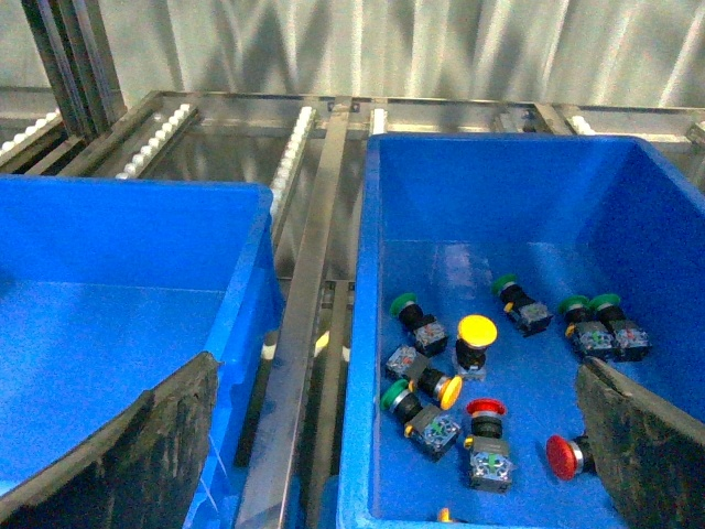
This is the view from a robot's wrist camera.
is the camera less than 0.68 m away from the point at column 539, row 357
yes
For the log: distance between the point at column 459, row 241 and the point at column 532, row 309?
~0.18 m
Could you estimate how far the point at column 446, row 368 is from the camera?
Approximately 0.49 m.
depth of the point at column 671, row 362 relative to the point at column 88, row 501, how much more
0.41 m, approximately.
